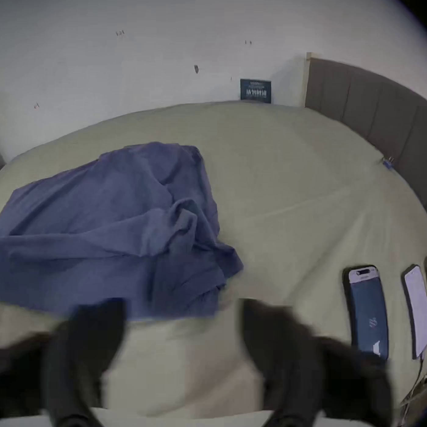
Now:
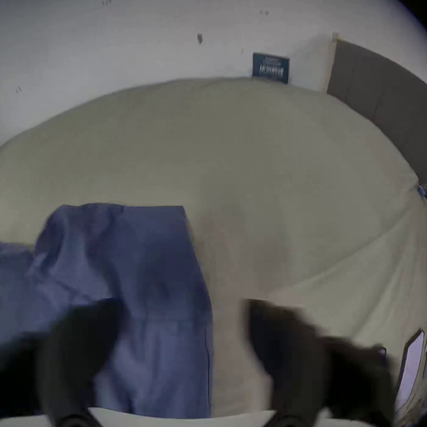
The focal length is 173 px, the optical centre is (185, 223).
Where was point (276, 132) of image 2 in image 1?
[255, 135]
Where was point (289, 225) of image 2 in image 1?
[264, 181]
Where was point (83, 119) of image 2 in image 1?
[102, 133]
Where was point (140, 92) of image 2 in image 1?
[148, 115]
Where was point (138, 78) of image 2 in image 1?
[145, 103]
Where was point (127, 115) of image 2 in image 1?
[141, 130]
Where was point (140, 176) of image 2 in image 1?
hidden
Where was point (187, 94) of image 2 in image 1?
[187, 115]
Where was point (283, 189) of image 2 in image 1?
[259, 164]
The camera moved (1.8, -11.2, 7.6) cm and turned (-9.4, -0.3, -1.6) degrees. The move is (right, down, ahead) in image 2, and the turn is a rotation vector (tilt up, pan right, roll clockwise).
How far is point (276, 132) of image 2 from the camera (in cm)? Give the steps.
Same point in image 1: (255, 135)
Lens distortion: too large to triangulate
Estimated depth ≈ 26.9 cm
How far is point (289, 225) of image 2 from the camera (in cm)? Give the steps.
Same point in image 1: (264, 181)
Lens distortion: too large to triangulate
Estimated depth ≈ 17.7 cm
